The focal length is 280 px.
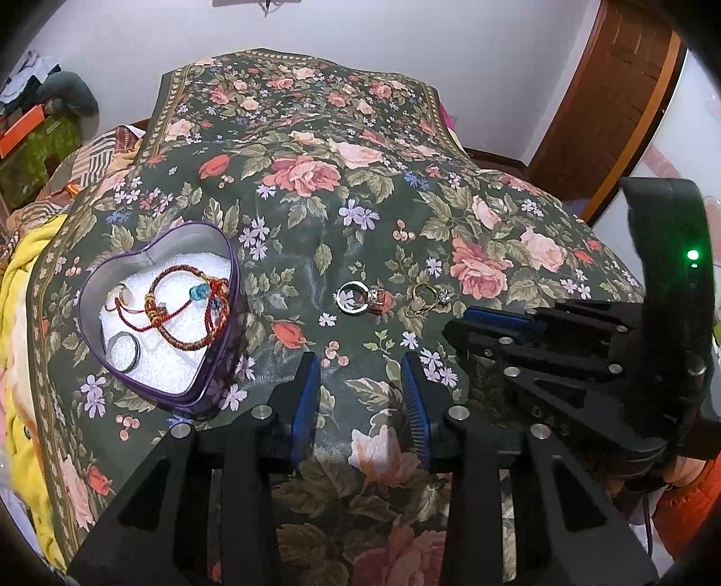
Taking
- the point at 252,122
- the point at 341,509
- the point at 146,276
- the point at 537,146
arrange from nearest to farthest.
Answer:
the point at 341,509 → the point at 146,276 → the point at 252,122 → the point at 537,146

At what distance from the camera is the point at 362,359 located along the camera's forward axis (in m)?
0.148

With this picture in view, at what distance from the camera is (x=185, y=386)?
88mm

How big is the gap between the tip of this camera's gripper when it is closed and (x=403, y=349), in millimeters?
36

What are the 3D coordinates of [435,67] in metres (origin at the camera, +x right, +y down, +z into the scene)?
(0.414, -1.250, 1.141)

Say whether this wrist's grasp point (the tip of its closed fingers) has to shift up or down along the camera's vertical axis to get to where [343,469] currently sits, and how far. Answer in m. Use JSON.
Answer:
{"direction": "down", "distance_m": 0.049}

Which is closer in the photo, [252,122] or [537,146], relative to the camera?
[252,122]

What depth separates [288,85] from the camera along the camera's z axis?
0.498 metres

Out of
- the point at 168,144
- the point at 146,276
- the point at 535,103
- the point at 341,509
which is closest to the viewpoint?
the point at 341,509

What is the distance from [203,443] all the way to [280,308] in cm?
10.2

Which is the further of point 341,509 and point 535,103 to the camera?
point 535,103

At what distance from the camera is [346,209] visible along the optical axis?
186 mm

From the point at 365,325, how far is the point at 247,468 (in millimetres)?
117

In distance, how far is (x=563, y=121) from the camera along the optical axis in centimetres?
128.7

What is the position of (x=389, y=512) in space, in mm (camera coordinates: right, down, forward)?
(13, 105, 100)

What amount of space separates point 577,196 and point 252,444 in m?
2.083

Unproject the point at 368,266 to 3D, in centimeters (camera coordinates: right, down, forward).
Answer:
(0.4, -1.6, 18.4)

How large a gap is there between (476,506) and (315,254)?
16.1 cm

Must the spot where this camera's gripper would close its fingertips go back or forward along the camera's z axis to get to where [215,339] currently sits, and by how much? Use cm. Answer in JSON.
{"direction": "back", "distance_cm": 3.3}

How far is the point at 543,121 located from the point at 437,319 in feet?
7.600

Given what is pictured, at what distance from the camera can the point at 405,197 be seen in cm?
20.8

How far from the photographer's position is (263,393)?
0.412 feet

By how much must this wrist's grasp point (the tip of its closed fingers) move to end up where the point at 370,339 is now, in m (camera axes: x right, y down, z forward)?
(0.005, -0.007, 0.026)

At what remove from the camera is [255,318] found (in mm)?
148

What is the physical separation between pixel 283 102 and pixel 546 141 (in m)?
2.007

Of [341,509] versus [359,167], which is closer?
[341,509]

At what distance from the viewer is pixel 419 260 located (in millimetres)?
198
